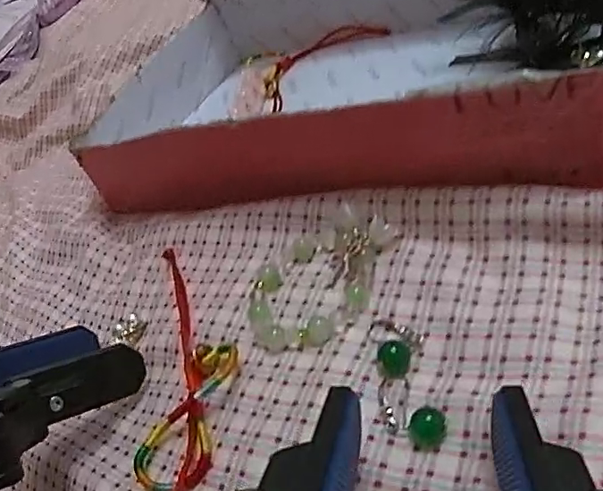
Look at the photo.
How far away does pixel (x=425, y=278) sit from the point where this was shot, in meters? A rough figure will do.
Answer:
0.17 m
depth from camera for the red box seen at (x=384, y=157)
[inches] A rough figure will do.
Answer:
7 in
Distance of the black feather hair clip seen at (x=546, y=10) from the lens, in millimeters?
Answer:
203 mm
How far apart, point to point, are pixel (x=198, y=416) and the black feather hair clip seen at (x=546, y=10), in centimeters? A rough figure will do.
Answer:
21 cm
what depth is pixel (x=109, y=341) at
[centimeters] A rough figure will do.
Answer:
22 cm
